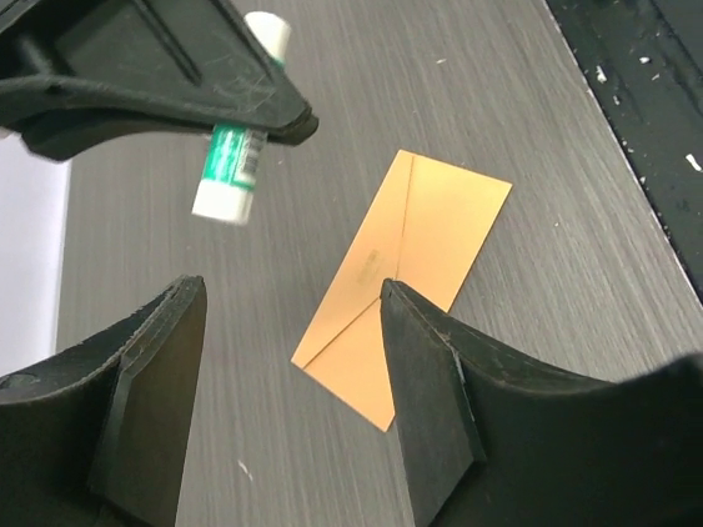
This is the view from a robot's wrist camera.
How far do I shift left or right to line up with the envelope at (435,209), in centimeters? right by 11.5cm
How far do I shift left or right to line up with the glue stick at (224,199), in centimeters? left by 2.4cm
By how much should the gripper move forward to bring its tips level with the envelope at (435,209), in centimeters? approximately 19.6cm
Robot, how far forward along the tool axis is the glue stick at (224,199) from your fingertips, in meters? approximately 0.033m
